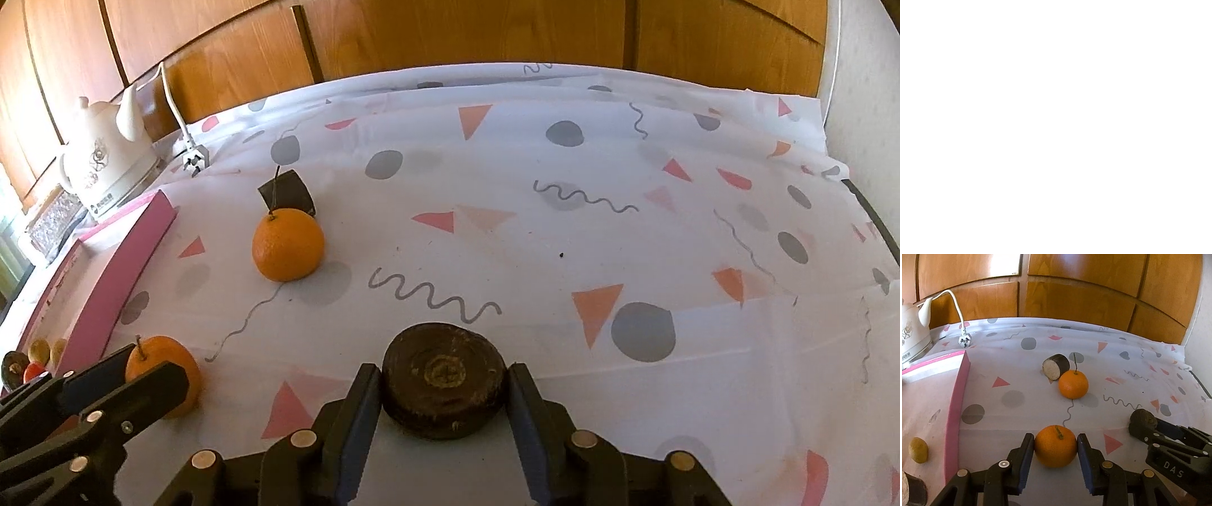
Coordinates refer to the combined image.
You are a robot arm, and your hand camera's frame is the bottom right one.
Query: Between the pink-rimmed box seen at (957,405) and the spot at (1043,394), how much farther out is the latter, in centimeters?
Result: about 5.9 centimetres
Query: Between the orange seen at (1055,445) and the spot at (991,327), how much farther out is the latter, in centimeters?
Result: about 25.3 centimetres
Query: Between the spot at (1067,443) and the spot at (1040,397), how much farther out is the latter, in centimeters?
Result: about 8.2 centimetres
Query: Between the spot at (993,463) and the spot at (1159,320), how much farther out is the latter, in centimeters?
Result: about 33.1 centimetres
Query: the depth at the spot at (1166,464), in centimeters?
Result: about 7.0 centimetres
